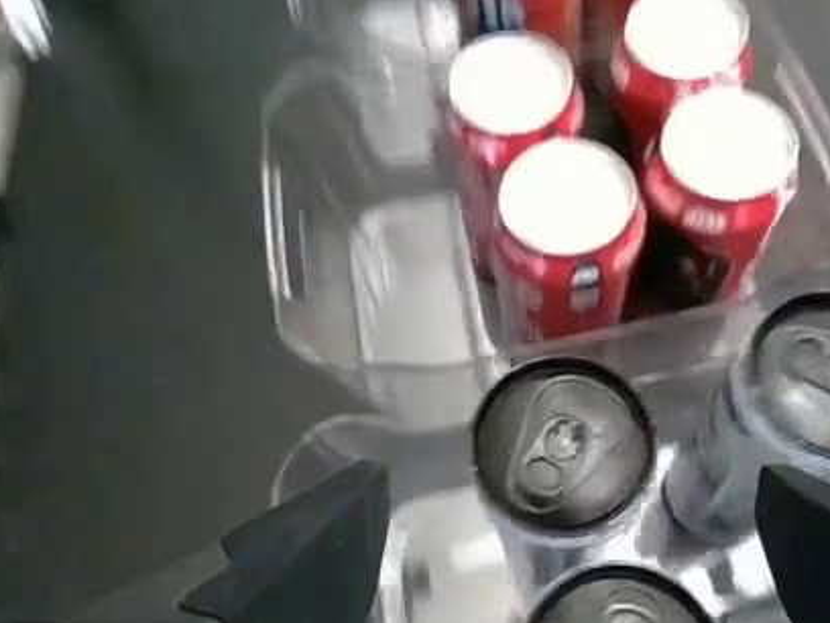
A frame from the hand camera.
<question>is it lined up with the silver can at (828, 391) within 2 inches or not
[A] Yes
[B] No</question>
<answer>[B] No</answer>
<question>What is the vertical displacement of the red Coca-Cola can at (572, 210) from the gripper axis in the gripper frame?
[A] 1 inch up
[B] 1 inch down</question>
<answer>[A] 1 inch up</answer>
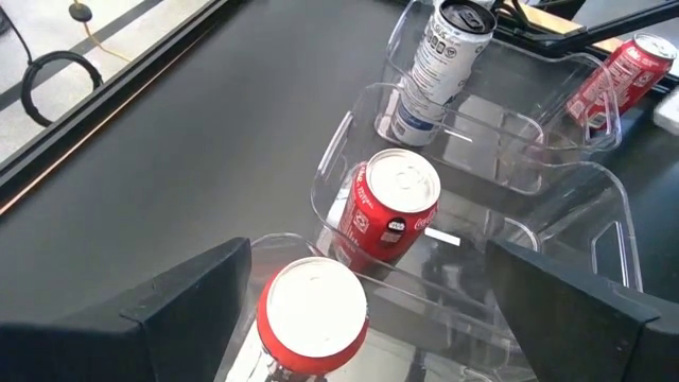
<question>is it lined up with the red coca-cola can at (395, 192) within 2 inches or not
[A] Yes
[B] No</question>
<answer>[A] Yes</answer>
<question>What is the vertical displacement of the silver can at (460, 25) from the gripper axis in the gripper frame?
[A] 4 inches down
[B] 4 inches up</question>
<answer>[B] 4 inches up</answer>
